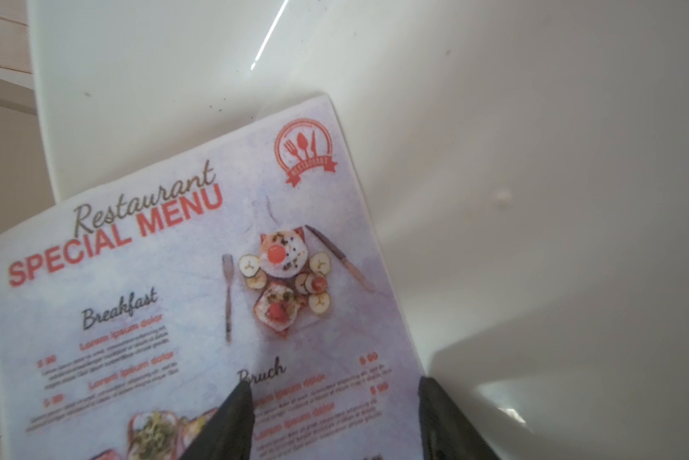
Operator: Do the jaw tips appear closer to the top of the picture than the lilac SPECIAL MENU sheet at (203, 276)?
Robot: no
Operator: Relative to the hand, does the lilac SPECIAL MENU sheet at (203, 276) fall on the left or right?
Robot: left
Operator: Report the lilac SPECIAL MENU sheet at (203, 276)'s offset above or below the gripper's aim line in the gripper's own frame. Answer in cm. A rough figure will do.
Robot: 3 up
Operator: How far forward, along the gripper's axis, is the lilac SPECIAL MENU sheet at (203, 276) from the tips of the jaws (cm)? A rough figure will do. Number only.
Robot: 2
